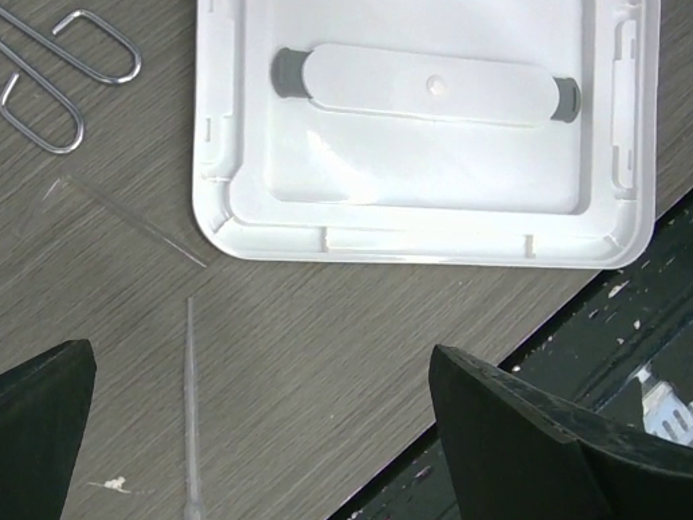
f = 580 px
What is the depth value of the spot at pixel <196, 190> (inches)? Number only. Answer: 12.2
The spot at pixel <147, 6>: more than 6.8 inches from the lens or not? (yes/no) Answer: yes
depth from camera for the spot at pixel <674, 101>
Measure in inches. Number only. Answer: 17.0
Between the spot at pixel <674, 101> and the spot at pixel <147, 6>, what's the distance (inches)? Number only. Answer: 14.0
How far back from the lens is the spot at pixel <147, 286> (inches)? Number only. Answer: 12.3
